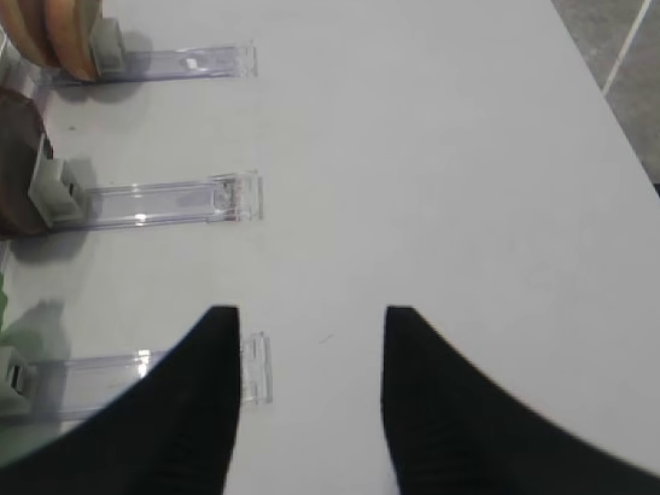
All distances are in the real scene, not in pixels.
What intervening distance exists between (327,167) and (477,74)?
160 millimetres

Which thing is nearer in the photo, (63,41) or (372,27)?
(63,41)

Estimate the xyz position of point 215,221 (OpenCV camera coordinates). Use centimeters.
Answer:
(-7.2, -1.6, 36.9)

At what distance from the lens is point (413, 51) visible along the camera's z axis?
0.48 m

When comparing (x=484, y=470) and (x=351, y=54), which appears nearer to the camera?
(x=484, y=470)

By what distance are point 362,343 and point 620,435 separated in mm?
135

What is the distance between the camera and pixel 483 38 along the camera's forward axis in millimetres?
497

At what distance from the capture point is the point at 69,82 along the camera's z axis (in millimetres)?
436

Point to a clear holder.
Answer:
(255, 368)

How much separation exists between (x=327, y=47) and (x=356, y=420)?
31.0 cm

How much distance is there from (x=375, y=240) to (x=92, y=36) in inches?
9.65

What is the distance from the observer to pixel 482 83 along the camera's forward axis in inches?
18.24

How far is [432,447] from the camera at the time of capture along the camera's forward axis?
8.8 centimetres

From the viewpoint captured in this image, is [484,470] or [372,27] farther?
[372,27]

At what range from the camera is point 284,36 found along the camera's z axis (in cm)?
48.5

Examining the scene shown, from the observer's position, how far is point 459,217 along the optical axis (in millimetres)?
382

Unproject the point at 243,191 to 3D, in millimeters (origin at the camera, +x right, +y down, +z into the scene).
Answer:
(-57, -37, 386)

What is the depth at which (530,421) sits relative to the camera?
7.9 centimetres
